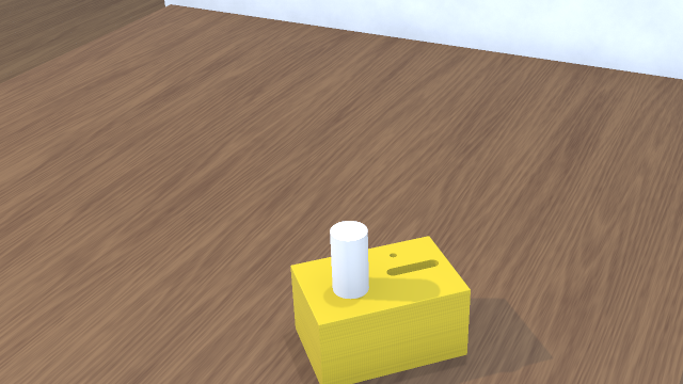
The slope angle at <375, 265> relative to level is 0°.
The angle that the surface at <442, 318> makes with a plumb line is 0°.
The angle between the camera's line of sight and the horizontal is 30°.
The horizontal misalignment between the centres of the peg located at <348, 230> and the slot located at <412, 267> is 5.0 centimeters.
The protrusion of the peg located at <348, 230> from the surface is 4.7 centimeters.
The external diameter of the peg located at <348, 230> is 2.5 centimeters.
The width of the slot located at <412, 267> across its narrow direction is 0.9 centimeters.
